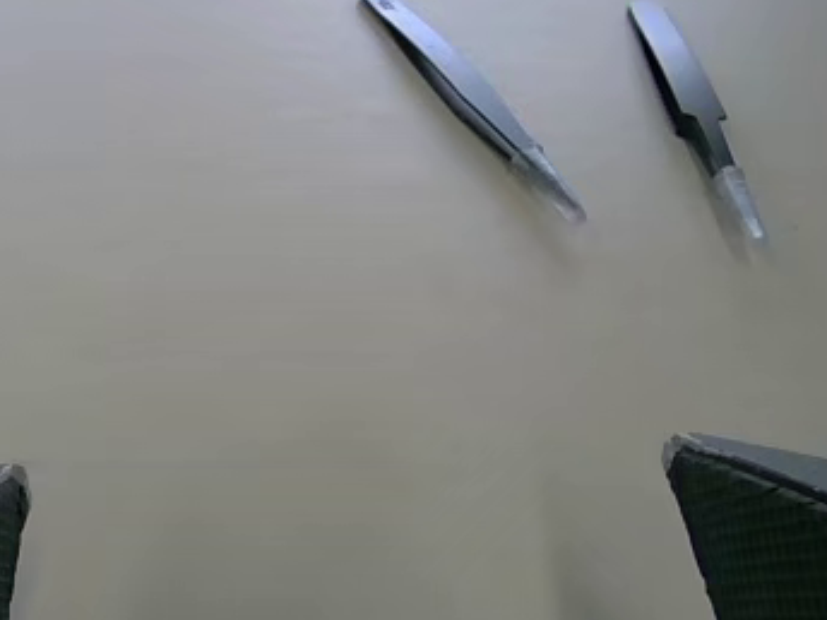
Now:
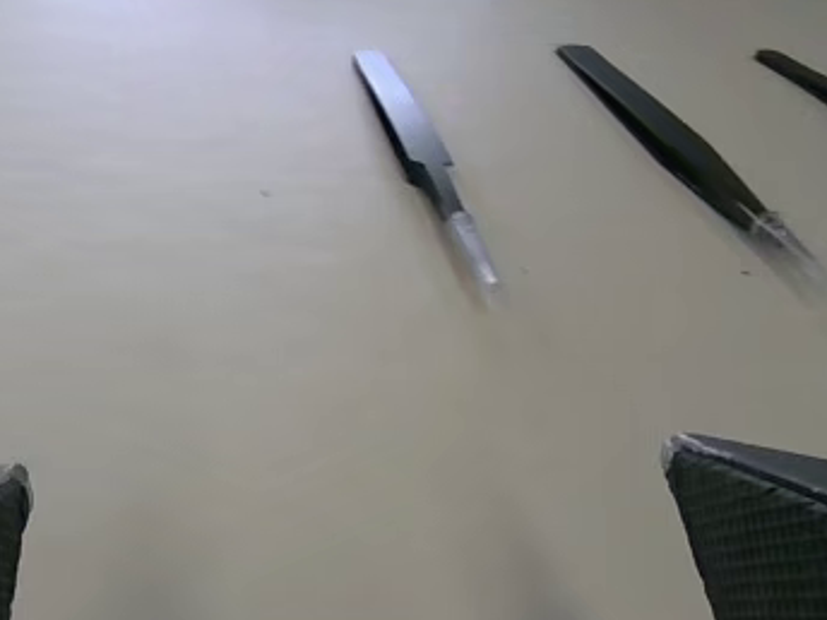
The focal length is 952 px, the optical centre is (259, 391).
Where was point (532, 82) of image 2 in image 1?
[821, 35]
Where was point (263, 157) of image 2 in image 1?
[529, 104]
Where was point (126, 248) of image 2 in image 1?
[396, 185]
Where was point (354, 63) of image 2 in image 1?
[628, 13]
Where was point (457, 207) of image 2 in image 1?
[728, 161]
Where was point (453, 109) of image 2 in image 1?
[732, 61]
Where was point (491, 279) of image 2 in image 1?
[758, 235]
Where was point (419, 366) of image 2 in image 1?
[678, 314]
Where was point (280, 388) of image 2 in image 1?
[539, 323]
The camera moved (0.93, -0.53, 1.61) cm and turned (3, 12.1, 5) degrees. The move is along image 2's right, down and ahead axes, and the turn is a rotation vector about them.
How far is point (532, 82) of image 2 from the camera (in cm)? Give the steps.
Same point in image 1: (821, 35)
Lens distortion: too large to triangulate
Depth: about 28.4 cm
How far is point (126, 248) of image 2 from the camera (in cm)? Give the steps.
Same point in image 1: (396, 185)
Lens distortion: small
Without the rotation = (396, 185) rotated by (-3, -12.1, -5) degrees = (178, 236)
Parallax in x = 178 - 126 = 52 px
Pixels from centre = 178 - 259 = -81 px
Depth = (focal length * move right - pixels from centre * move ahead) / parallax = (952 * 0.93 - (-81) * 1.61) / 52 = (885.36 - (-130.41)) / 52 = 1015.77 / 52 = 19.5 cm
